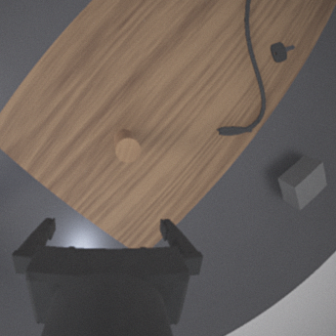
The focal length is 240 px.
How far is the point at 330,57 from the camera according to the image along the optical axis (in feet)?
0.968

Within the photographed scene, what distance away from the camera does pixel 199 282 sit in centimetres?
34.4

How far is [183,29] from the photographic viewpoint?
0.235 meters

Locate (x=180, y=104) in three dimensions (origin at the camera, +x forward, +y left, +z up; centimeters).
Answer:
(25.8, -1.5, 6.8)

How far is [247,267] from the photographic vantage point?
359mm

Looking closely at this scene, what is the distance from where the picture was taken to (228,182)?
0.301m

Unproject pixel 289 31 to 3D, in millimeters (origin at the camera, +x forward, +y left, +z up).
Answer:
(266, -177, 173)

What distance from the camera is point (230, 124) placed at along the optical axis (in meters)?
0.279

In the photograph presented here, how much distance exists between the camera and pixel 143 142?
0.852 ft

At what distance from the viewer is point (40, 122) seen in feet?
0.744

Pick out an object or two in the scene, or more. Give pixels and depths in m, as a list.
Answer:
- cylinder (126, 145): 0.198 m
- block (303, 182): 0.287 m
- key (280, 52): 0.267 m

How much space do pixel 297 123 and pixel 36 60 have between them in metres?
0.339
